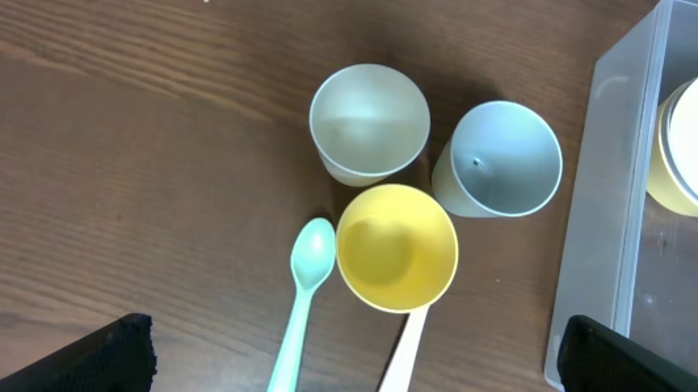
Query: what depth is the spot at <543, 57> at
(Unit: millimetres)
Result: 389 mm, roughly.
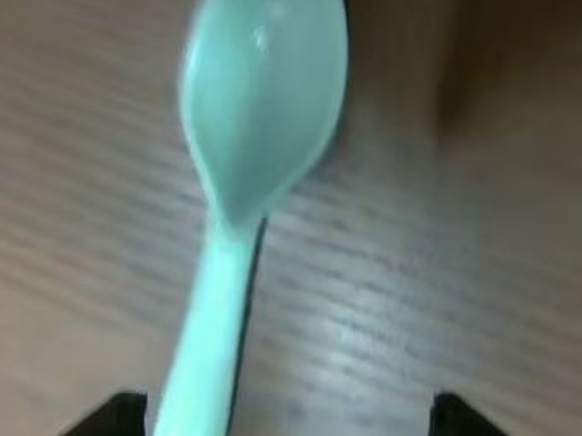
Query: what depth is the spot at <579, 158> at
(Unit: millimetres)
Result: 122 mm, roughly.
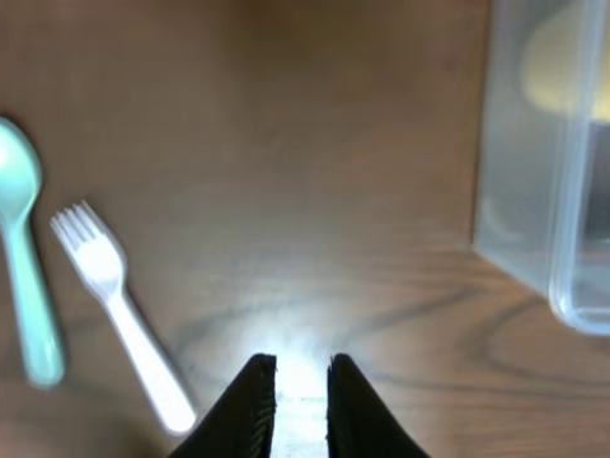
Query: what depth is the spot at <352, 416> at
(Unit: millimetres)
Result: 72 mm, roughly.
